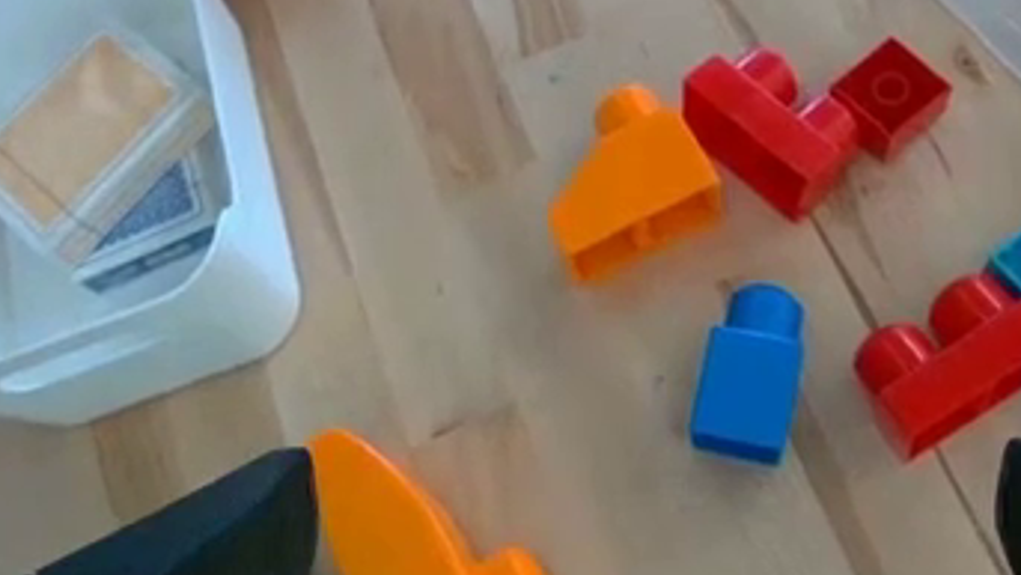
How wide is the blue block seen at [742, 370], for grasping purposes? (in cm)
3.3cm

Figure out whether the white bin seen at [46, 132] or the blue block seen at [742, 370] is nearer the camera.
The blue block

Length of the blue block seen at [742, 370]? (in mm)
62mm

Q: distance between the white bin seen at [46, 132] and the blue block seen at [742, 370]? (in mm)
294mm

